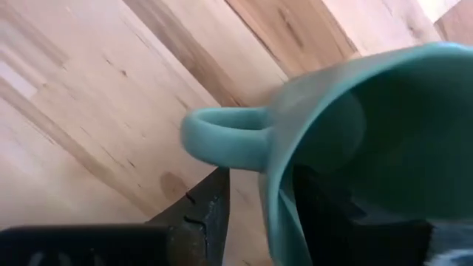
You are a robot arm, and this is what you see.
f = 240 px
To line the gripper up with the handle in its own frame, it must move 2.5 centimeters up.
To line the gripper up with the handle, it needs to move 1.7 centimeters left.
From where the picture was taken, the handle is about 8.4 centimeters away.
